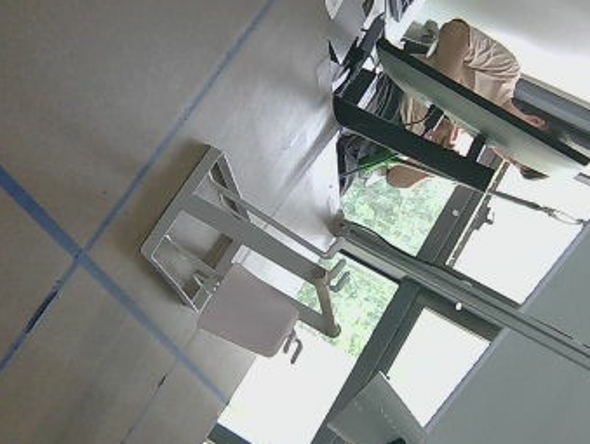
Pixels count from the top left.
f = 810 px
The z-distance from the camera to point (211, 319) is 0.801 meters.
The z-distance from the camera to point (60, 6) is 0.519 meters.
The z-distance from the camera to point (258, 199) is 1.051 meters.
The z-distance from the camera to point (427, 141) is 1.302 meters.
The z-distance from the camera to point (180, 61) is 0.692 meters.
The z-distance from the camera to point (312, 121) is 1.091 meters.
